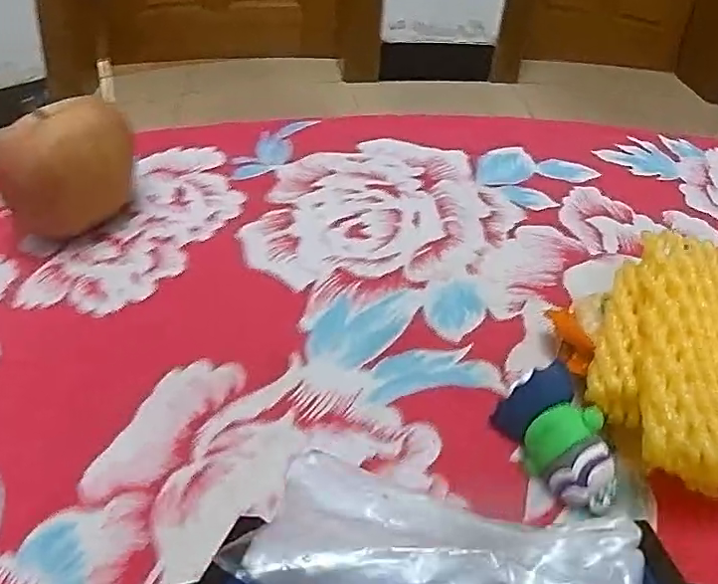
Q: From the apple at (66, 180), how far is the red flowered tablecloth at (359, 230)?
A) 0.088 meters
B) 0.058 meters
C) 0.135 meters
A: C) 0.135 meters
Q: How far away does the point at (256, 257) sit from the point where this was shot?
A) 0.262 meters
B) 0.131 meters
C) 0.066 meters
A: A) 0.262 meters
Q: depth of the red flowered tablecloth at (359, 230)
A) 0.276 meters
B) 0.155 meters
A: A) 0.276 meters
Q: Find out if the apple at (66, 180) is farther than 0.33 meters from the camera
A) No
B) Yes
A: A) No
